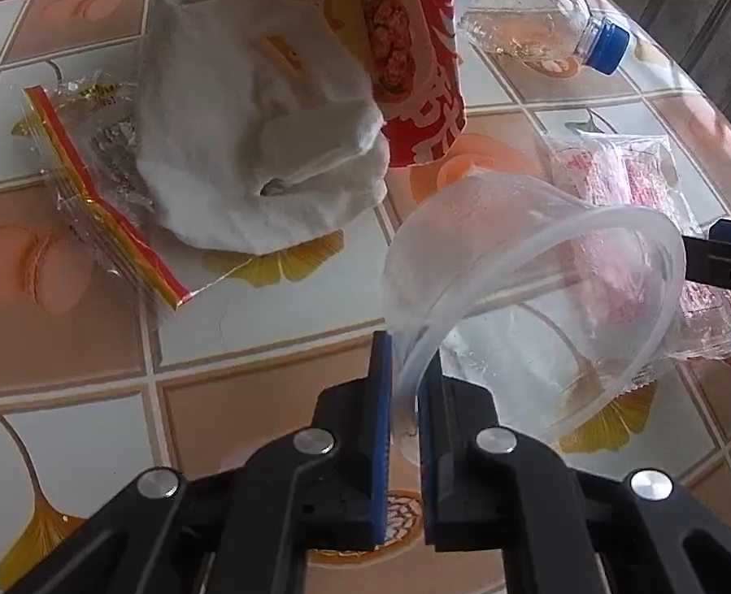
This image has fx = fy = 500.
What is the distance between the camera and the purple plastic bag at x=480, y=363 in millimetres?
I don't see the purple plastic bag anywhere in the frame.
